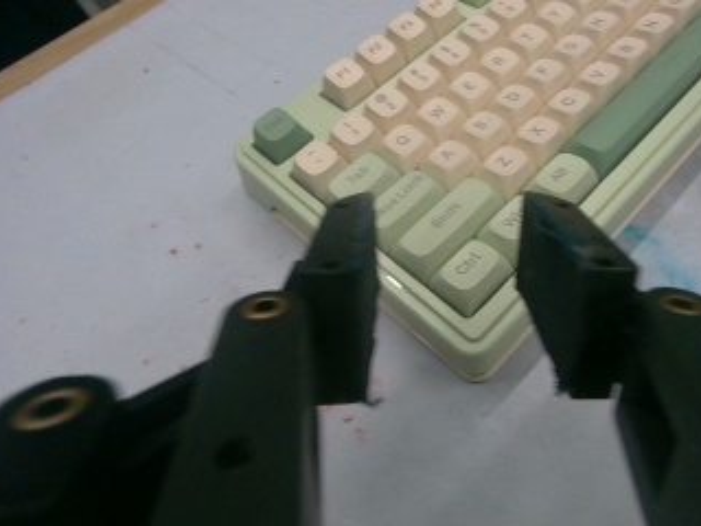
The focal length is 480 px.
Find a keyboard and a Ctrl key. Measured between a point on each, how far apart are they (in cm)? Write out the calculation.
Keyboard: at (502, 99), depth ~ 18.6 cm
Ctrl key: at (469, 279), depth ~ 14.7 cm
Offset in the image plane ~ 7.1 cm
Depth offset = 18.6 - 14.7 = 3.9 cm
Straight-line distance = sqrt(offset in the image plane**2 + depth offset**2) = sqrt(7.1**2 + 3.9**2) = 8.1 cm
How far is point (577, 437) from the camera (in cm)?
14.4
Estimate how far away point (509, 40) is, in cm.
20.4
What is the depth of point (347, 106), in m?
0.202
